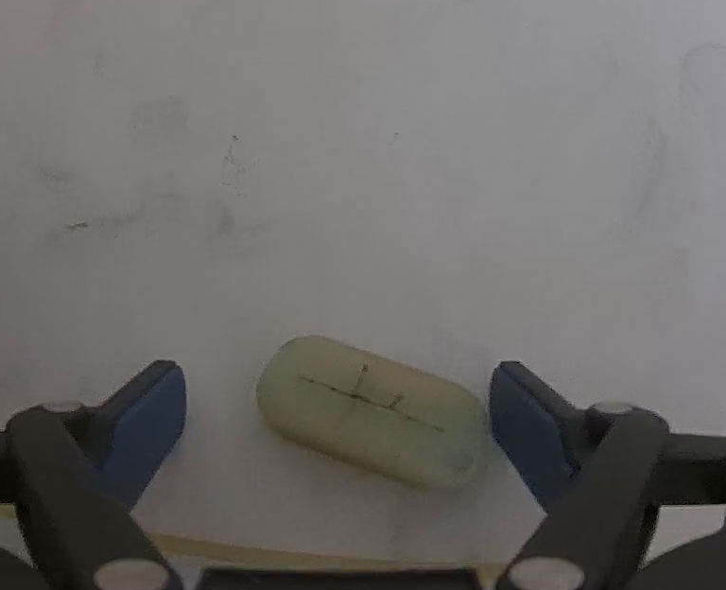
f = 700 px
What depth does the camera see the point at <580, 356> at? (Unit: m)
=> 0.176m
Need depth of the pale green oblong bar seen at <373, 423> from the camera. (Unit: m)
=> 0.152m
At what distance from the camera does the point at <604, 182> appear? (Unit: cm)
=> 20.7cm
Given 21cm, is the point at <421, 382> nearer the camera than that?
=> yes
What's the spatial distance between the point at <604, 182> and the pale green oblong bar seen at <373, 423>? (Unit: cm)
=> 11.0cm
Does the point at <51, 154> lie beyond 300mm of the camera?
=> no
